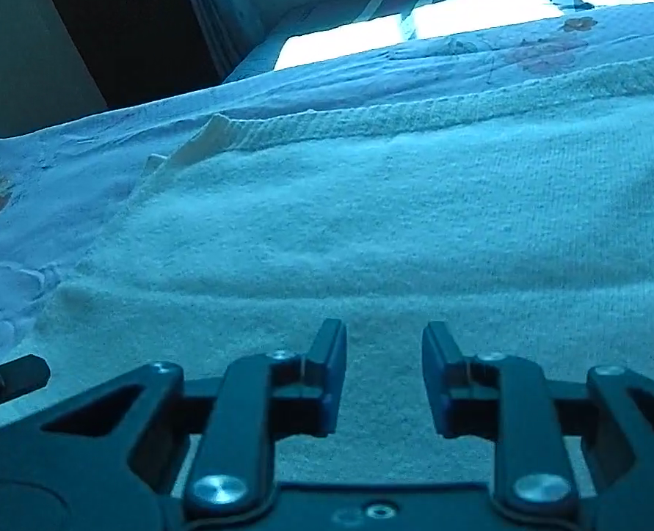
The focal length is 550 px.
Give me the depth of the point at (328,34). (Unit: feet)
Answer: 5.0 ft
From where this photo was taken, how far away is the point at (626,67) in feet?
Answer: 0.9 ft
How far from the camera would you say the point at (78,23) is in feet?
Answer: 7.9 ft
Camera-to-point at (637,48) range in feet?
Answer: 1.0 ft
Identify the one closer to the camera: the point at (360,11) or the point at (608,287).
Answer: The point at (608,287)
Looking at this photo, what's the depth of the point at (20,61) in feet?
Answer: 7.6 ft
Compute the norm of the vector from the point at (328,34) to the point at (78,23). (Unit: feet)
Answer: 5.3 ft
